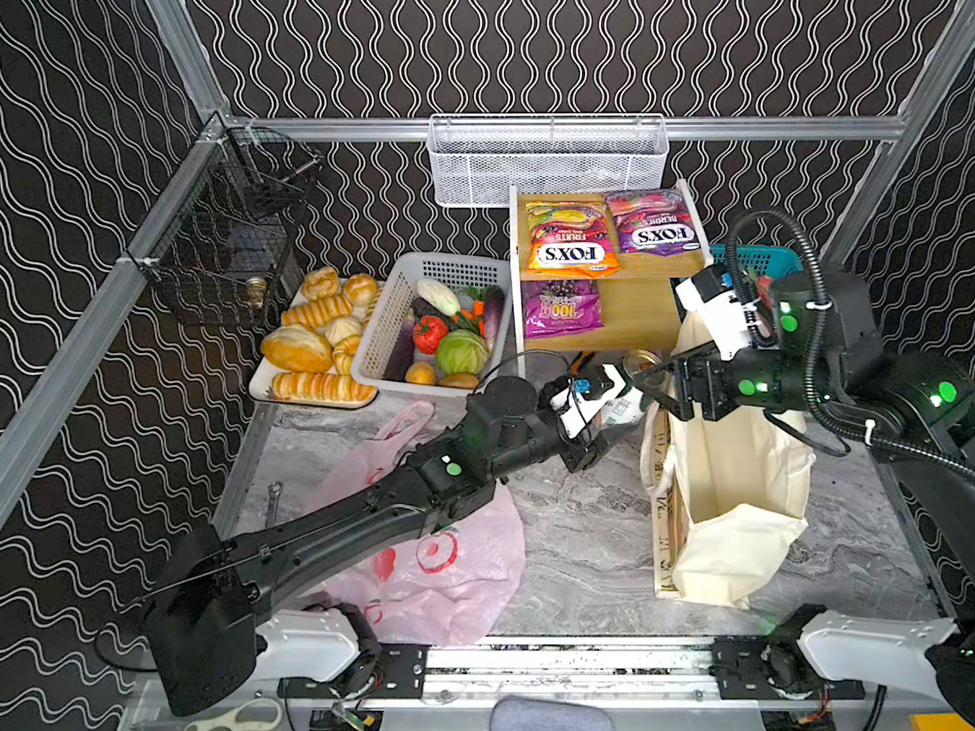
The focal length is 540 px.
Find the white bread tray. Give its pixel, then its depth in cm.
(262, 386), 105.9 cm
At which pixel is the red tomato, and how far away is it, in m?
(428, 331), 1.072 m
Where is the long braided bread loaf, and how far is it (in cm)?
(288, 385), 102.9 cm
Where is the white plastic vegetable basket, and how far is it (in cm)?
(436, 324), 107.8 cm
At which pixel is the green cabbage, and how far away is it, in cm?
(462, 352), 100.9 cm
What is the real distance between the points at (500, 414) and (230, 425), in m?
0.703
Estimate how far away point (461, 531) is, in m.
0.845
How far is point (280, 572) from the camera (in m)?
0.437
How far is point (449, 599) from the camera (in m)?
0.765
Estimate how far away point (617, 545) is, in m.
0.872
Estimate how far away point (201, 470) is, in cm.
90.8
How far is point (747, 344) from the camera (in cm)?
54.6
